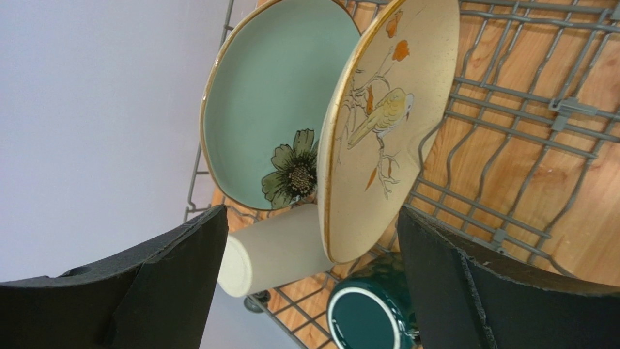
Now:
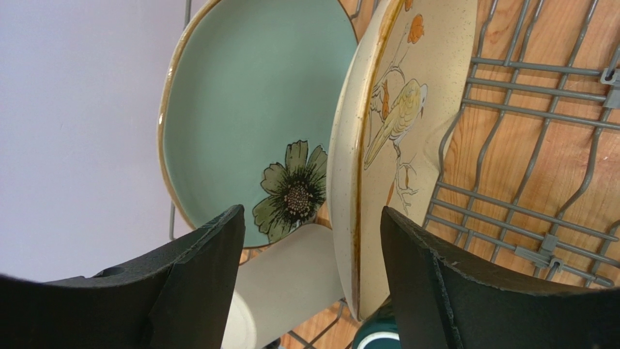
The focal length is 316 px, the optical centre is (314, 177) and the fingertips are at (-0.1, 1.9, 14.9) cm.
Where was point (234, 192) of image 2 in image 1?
[250, 162]
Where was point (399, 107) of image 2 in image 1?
[383, 108]
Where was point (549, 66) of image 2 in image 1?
[514, 91]
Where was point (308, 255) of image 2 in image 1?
[303, 227]
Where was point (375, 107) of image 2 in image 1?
[360, 104]
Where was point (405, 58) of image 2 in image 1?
[390, 71]
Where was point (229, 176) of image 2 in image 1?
[248, 148]
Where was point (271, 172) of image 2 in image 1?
[281, 151]
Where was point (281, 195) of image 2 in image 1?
[286, 172]
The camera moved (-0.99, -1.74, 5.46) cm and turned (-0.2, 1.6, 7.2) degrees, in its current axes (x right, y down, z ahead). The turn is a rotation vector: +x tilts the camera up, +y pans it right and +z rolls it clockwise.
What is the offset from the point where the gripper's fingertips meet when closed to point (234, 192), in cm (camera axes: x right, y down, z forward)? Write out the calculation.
In image 1: (250, 162)
Lens distortion: small
With the camera's turn undone = (250, 162) rotated by (0.2, -1.6, -7.2) degrees = (239, 170)
Disparity in y = 170 - 192 = -22 px
Pixels from centre = 170 - 177 = -7 px
Depth = (focal length * move down - pixels from centre * move ahead) / disparity = (316 * (-1.74) - (-7) * 5.46) / (-22) = (-549.84 - (-38.22)) / (-22) = -511.62 / (-22) = 23.3 cm
Right of the camera = (x - centre x) * depth / focal length = (234 - 314) * 23.3 / 316 = -5.9 cm
Down from the camera = (y - centre y) * depth / focal length = (192 - 177) * 23.3 / 316 = 1.1 cm
From the fingertips = (right, down, depth) - fingertips = (-5.9, 1.1, 23.3) - (-0.1, 1.9, 14.9) = (-5.8, -0.8, 8.4) cm
Is that point where the fingertips would close? no
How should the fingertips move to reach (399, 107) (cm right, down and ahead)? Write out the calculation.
In image 1: (383, 108)
Lens distortion: small
With the camera's turn undone = (383, 108) rotated by (0.2, -1.6, -7.2) degrees = (365, 100)
Disparity in x = 365 - 399 = -34 px
Pixels from centre = 365 - 314 = 51 px
Depth = (focal length * move right - pixels from centre * move ahead) / disparity = (316 * (-0.99) - 51 * 5.46) / (-34) = (-312.84 - 278.46) / (-34) = -591.3 / (-34) = 17.4 cm
Right of the camera = (x - centre x) * depth / focal length = (399 - 314) * 17.4 / 316 = 4.7 cm
Down from the camera = (y - centre y) * depth / focal length = (107 - 177) * 17.4 / 316 = -3.9 cm
From the fingertips = (right, down, depth) - fingertips = (4.7, -3.9, 17.4) - (-0.1, 1.9, 14.9) = (4.8, -5.8, 2.5) cm
Is that point where the fingertips would close? no
